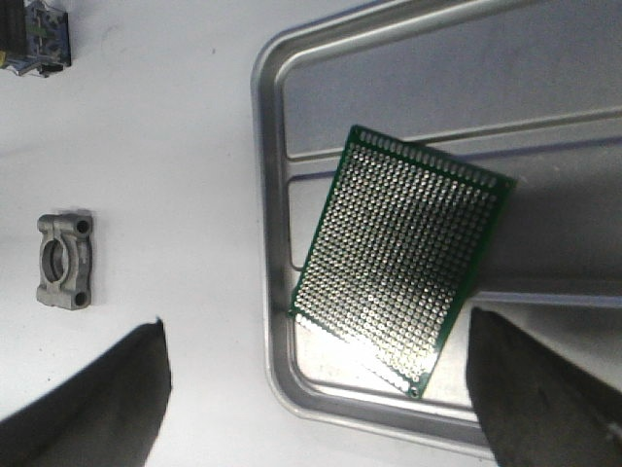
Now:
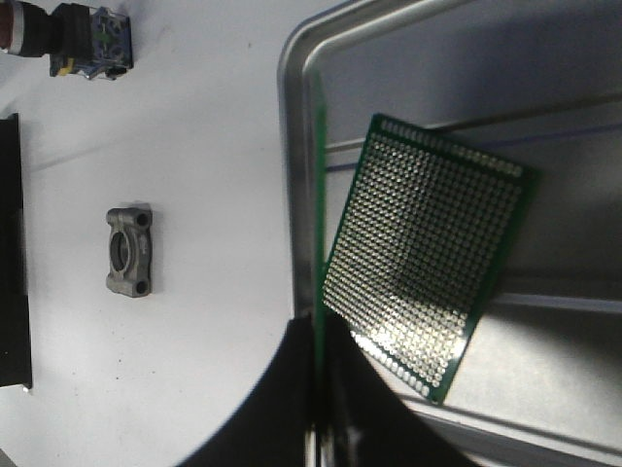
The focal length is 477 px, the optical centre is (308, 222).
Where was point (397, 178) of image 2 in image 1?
[376, 186]
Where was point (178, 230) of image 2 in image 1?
[126, 237]
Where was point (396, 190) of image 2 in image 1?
[375, 197]
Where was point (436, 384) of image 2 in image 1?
[416, 379]
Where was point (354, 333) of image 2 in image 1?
[331, 335]
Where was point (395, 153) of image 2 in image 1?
[374, 162]
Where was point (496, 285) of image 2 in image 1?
[472, 284]
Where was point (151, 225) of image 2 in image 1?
[92, 232]
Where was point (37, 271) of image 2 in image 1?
out of view
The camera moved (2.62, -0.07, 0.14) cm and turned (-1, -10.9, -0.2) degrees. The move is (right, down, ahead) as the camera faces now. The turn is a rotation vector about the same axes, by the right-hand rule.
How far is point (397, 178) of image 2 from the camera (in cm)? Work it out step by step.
Match in image 1: (376, 186)
Lens distortion: small
With the camera's turn undone = (376, 186) rotated by (1, 10.9, 0.2) degrees = (473, 176)
Disparity in x = 473 - 397 = 76 px
Pixels from centre = 473 - 308 = 165 px
Depth = (focal length * move right - pixels from centre * move ahead) / disparity = (477 * 2.62 - 165 * 0.14) / 76 = (1249.74 - 23.1) / 76 = 1226.64 / 76 = 16.1 cm
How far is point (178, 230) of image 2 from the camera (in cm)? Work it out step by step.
Match in image 1: (126, 237)
Lens distortion: small
With the camera's turn undone = (126, 237) rotated by (1, 10.9, 0.2) degrees = (224, 228)
Disparity in x = 224 - 178 = 46 px
Pixels from centre = 224 - 308 = -84 px
Depth = (focal length * move right - pixels from centre * move ahead) / disparity = (477 * 2.62 - (-84) * 0.14) / 46 = (1249.74 - (-11.76)) / 46 = 1261.5 / 46 = 27.4 cm
